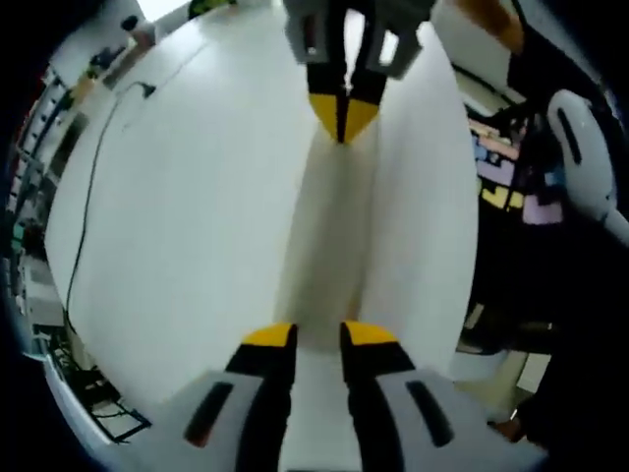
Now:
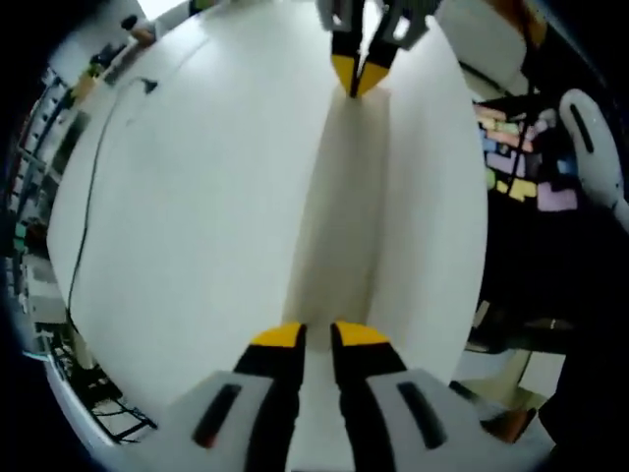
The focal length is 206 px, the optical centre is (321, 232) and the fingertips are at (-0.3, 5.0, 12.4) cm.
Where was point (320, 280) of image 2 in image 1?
[311, 285]
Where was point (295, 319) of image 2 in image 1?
[285, 319]
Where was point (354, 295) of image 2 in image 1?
[345, 299]
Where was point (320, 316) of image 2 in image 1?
[311, 318]
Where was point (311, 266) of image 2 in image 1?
[300, 275]
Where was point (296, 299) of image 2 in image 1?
[287, 302]
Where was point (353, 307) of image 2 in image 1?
[344, 310]
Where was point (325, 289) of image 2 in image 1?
[316, 294]
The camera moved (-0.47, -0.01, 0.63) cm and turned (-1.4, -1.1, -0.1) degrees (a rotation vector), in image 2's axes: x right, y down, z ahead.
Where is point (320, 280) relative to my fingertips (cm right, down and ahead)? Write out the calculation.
Same point in image 1: (311, 285)
Lens distortion: small
Corrected for the turn = (311, 285) rotated by (1.4, 1.1, 0.1) degrees = (315, 280)
Disparity in x = 315 - 320 = -5 px, too small to triangulate
Depth ≈ 14.2 cm
Right of the camera = (x - centre x) · depth / focal length = (320 - 321) · 14.2 / 206 = -0.1 cm
Down from the camera = (y - centre y) · depth / focal length = (280 - 232) · 14.2 / 206 = 3.3 cm
Offset = (right, down, depth) - fingertips = (-0.1, 3.3, 14.2) - (-0.3, 5.0, 12.4) = (0.2, -1.7, 1.8) cm
Would closing now pinch that exact spot? no
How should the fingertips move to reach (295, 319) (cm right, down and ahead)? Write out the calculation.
Same point in image 1: (285, 319)
Lens distortion: small
Corrected for the turn = (285, 319) rotated by (1.4, 1.1, 0.1) degrees = (289, 313)
Disparity in x = 289 - 295 = -6 px, too small to triangulate
Depth ≈ 13.9 cm
Right of the camera ≈ -1.9 cm
Down from the camera ≈ 6.2 cm
Offset = (right, down, depth) - fingertips = (-1.9, 6.2, 13.9) - (-0.3, 5.0, 12.4) = (-1.6, 1.2, 1.5) cm
Would closing now pinch that exact spot? maybe
